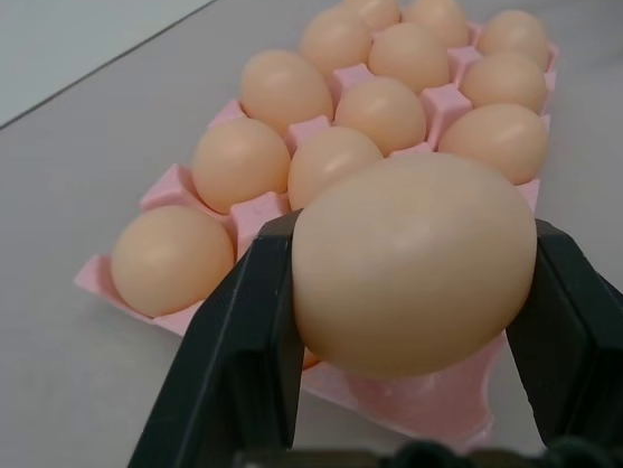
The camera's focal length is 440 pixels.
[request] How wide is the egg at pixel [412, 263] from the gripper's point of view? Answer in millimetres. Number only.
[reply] 40
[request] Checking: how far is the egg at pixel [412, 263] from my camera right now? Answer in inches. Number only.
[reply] 2.7
